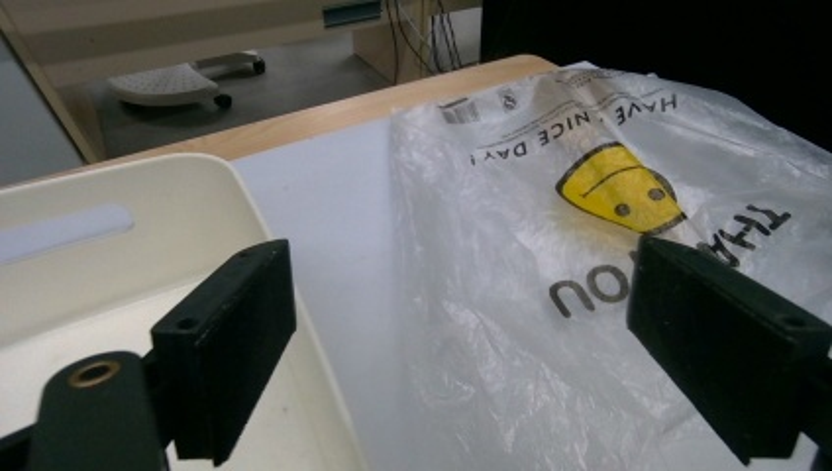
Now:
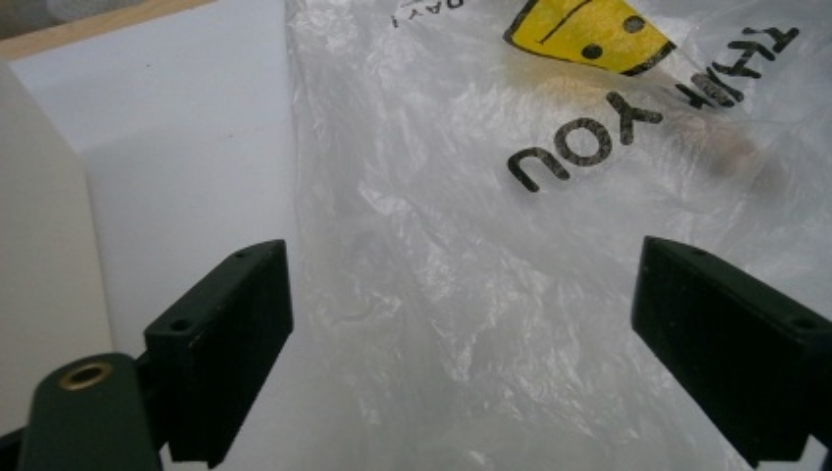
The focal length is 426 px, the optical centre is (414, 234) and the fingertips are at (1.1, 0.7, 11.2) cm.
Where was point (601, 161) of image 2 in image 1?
[620, 301]
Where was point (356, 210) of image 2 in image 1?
[442, 320]
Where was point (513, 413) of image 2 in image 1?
out of view
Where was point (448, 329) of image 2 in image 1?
[499, 414]
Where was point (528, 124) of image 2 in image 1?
[568, 262]
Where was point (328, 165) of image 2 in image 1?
[424, 282]
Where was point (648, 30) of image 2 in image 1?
[667, 200]
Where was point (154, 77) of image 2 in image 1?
[290, 200]
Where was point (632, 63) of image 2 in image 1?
[651, 226]
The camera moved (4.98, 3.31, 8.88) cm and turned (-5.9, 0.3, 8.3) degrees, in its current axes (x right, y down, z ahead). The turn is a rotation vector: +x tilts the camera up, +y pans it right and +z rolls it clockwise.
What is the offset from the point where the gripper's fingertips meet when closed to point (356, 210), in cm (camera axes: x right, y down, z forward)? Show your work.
In image 1: (442, 320)
Lens distortion: small
Corrected for the turn = (442, 320) rotated by (5.9, -0.3, -8.3) degrees = (448, 271)
Parallax in x = 448 − 356 = 92 px
Pixels from centre = 448 − 414 = 34 px
Depth = (focal length × move right − pixels from centre × move ahead) / parallax = (426 × 4.98 − 34 × 8.88) / 92 = (2121.48 − 301.92) / 92 = 1819.56 / 92 = 19.8 cm
Right of the camera = (x − centre x) × depth / focal length = (356 − 414) × 19.8 / 426 = -2.7 cm
Down from the camera = (y − centre y) × depth / focal length = (210 − 234) × 19.8 / 426 = -1.1 cm
Offset = (right, down, depth) − fingertips = (-2.7, -1.1, 19.8) − (1.1, 0.7, 11.2) = (-3.8, -1.8, 8.6) cm
Would closing now pinch that exact spot? no
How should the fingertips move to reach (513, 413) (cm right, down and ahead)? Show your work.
In image 1: out of view, so can't triangulate
Depth by eye ≈ 14.1 cm
Right of the camera = (x − centre x) × depth / focal length = (513 − 414) × 14.1 / 426 = 3.3 cm
Down from the camera = (y − centre y) × depth / focal length = (413 − 234) × 14.1 / 426 = 5.9 cm
Offset = (right, down, depth) − fingertips = (3.3, 5.9, 14.1) − (1.1, 0.7, 11.2) = (2.2, 5.2, 2.9) cm
Would closing now pinch that exact spot? no
